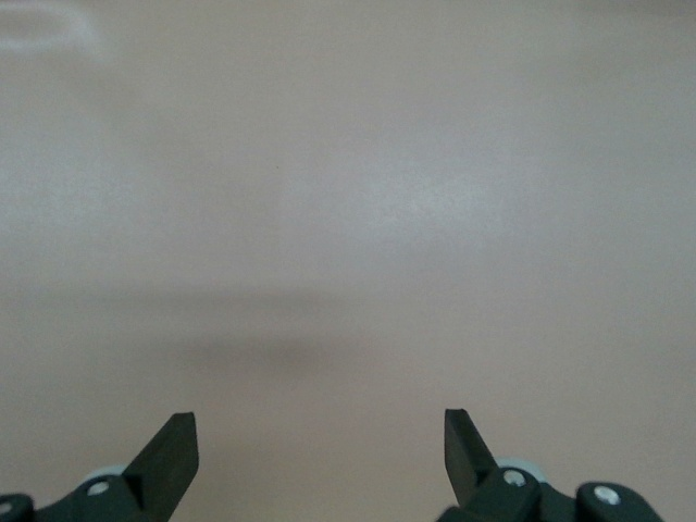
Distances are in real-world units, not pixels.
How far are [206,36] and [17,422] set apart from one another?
673 millimetres

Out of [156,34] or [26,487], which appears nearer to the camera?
[156,34]

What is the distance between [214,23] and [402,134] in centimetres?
32.8

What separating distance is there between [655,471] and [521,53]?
0.680 m

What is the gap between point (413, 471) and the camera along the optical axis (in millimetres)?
663

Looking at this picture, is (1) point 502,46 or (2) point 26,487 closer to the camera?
(1) point 502,46

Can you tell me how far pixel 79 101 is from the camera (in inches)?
25.07

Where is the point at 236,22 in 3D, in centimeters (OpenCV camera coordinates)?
(-17.1, -36.1, 62.6)

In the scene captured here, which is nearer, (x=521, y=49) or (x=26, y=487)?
(x=521, y=49)

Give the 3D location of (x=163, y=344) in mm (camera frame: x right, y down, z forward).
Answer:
(-293, 128, 657)

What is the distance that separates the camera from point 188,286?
2.135 ft

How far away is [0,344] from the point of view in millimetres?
660

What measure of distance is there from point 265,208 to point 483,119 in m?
0.354

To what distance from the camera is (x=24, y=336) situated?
0.658 m

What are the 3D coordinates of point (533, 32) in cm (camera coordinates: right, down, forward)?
(27.2, -34.3, 62.0)

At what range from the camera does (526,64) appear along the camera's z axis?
0.623 meters

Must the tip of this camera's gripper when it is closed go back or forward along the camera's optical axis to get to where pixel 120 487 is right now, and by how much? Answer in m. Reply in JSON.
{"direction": "back", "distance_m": 0.060}

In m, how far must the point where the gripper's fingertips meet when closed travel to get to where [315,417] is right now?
0.531

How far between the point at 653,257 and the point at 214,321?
2.235ft

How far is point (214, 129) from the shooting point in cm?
63.6

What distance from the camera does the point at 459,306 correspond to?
0.647 meters

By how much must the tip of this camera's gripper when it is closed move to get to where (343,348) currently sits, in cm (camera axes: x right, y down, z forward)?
(-0.1, 7.3, 48.9)

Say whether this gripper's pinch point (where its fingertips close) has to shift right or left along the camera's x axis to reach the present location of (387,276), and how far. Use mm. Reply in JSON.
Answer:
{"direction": "right", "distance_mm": 68}

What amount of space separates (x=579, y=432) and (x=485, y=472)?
663 millimetres

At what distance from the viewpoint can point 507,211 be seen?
63.7cm
